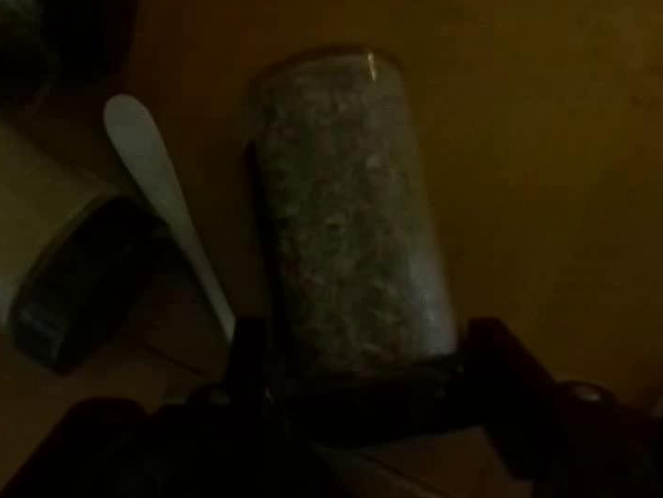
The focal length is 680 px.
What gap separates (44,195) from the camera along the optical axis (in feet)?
0.476

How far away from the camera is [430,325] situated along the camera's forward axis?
15.3 centimetres

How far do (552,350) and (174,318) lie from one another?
101 millimetres

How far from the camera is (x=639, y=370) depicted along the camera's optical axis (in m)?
0.190

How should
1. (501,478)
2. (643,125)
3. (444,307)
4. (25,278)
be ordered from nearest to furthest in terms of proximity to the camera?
1. (25,278)
2. (444,307)
3. (501,478)
4. (643,125)

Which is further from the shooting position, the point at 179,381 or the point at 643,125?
the point at 643,125

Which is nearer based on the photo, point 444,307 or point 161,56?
point 444,307

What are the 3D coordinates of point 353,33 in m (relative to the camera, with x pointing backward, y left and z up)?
(-0.203, -0.006, 0.063)

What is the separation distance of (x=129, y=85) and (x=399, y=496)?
134 mm

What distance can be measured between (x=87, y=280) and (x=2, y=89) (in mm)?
81

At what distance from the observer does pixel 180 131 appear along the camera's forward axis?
7.50 inches

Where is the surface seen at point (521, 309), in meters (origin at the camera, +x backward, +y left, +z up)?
(-0.190, -0.050, -0.016)

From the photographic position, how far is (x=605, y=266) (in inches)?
7.70

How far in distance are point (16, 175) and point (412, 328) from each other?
9.4cm

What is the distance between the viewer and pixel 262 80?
0.521 feet

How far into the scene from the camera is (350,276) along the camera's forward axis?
151mm

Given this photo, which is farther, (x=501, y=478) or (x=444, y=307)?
(x=501, y=478)

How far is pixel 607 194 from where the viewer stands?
7.88 inches

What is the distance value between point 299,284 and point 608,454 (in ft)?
0.234

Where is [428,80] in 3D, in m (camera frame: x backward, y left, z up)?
(-0.202, -0.027, 0.048)

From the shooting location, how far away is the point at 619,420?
0.124 m

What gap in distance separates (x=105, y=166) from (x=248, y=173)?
0.156 feet

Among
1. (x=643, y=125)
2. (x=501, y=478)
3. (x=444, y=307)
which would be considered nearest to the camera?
(x=444, y=307)
